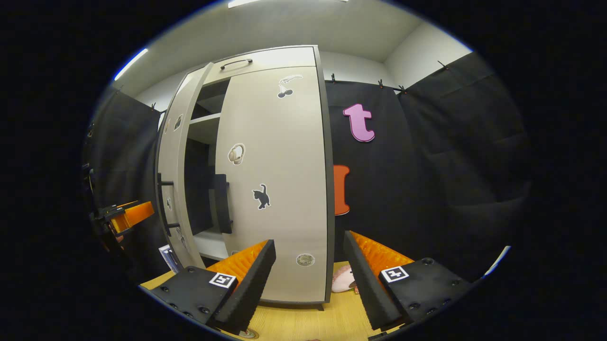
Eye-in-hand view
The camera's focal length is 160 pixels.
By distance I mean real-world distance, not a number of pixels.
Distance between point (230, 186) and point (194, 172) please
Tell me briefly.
Approximately 13.5 inches.
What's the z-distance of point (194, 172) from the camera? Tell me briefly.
I'd say 19.7 inches.
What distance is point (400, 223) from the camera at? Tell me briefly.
Close to 26.5 inches.
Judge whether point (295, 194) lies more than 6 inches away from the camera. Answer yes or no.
yes
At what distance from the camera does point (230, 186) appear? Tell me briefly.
Maybe 12.1 inches.
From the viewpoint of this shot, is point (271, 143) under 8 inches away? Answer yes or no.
no
